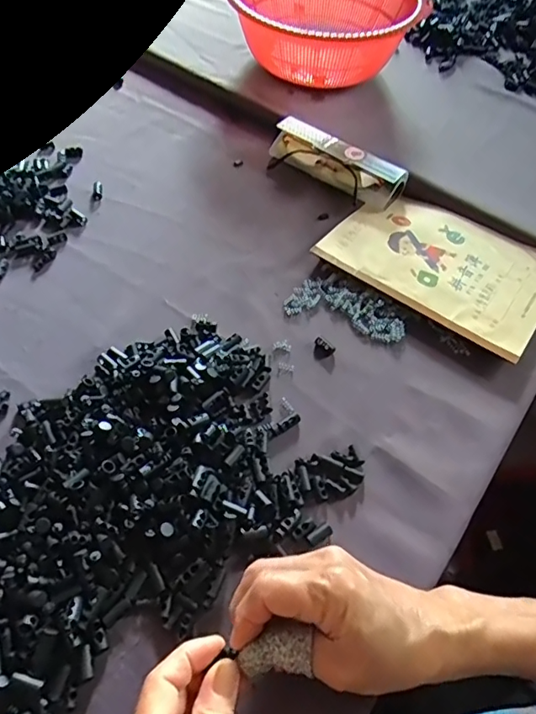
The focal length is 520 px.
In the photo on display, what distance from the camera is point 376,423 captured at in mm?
411

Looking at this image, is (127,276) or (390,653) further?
(127,276)

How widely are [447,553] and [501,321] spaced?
8.42 inches

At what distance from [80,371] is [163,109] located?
388mm

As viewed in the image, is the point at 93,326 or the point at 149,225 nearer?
the point at 93,326

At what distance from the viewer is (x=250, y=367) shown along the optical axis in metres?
0.426

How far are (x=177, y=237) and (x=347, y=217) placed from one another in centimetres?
17.5

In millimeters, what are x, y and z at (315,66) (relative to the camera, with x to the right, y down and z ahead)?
(60, -368, 648)

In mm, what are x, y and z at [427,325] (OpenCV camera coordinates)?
(143, -29, 460)

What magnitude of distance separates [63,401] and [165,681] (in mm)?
211

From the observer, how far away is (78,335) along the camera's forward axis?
0.446 meters

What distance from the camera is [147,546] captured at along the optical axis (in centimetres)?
34.5

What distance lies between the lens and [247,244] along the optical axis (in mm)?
517

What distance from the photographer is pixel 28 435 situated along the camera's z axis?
383mm

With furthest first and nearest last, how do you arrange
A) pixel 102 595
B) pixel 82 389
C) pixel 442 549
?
pixel 82 389 → pixel 442 549 → pixel 102 595

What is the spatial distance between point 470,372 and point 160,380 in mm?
260

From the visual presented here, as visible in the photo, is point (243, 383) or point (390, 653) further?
point (243, 383)

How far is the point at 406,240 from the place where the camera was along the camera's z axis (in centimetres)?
51.1

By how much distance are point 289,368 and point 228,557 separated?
159mm

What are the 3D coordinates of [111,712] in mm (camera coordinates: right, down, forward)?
(-89, 203, 303)

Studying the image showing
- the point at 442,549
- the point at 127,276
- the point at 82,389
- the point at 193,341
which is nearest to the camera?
the point at 442,549

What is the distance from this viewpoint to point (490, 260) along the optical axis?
0.503 m

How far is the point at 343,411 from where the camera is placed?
0.417m
